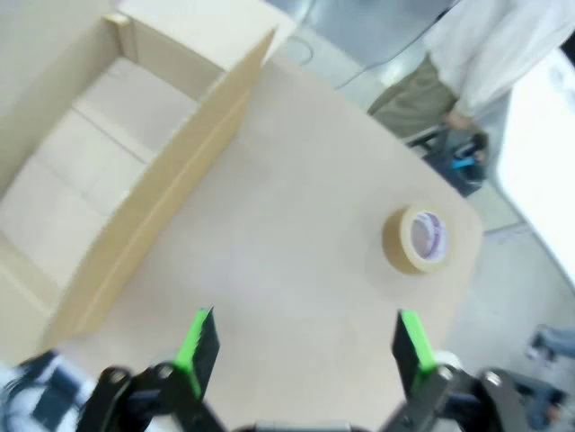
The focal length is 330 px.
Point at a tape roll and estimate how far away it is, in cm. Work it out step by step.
Location: (416, 233)
Edges: (416, 204), (416, 274)
Apparent span = 274 - 204 = 70 px
True span: about 10.5 cm
Depth = focal length * true span / apparent span = 330 * 10.5 / 70 = 49.5 cm
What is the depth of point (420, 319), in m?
0.497
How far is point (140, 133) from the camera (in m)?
0.427
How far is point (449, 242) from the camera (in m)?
0.483
